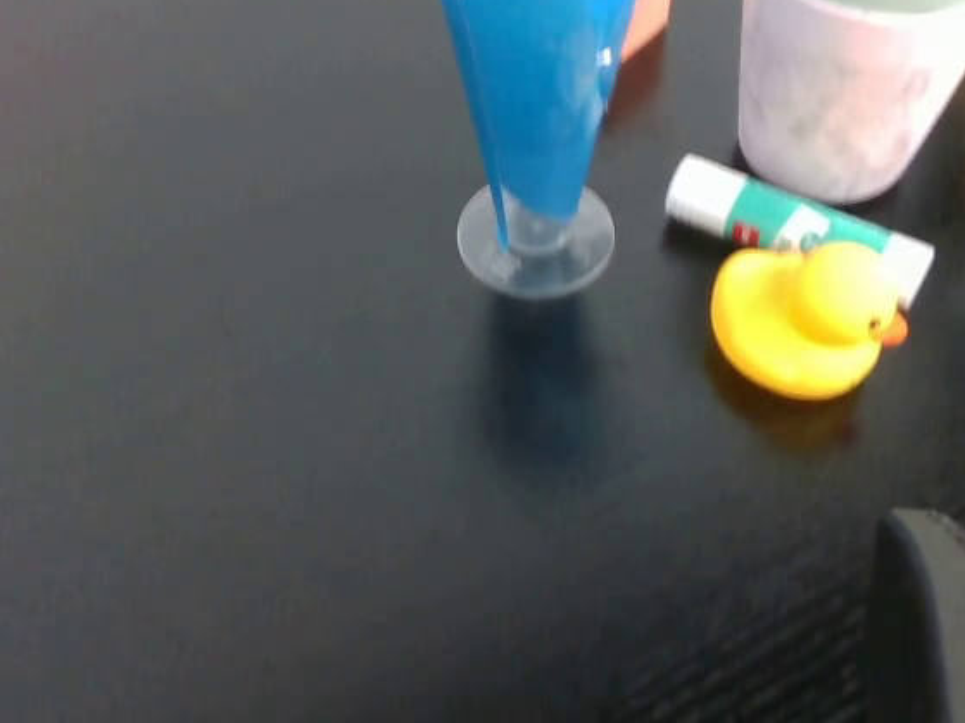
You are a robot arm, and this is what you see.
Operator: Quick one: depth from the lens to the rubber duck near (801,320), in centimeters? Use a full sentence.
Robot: In this image, the depth of the rubber duck near (801,320) is roughly 28.8 centimeters.
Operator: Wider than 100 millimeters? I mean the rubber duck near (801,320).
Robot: No.
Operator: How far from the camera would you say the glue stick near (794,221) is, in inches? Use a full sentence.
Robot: The range from the camera to the glue stick near (794,221) is 12.8 inches.
